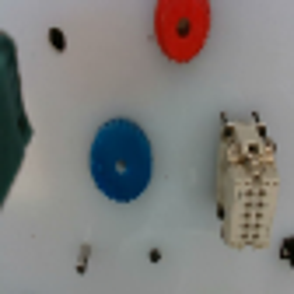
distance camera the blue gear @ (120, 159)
11.8 inches

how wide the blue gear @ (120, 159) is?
2.5 inches

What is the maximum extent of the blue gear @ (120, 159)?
3.6 inches

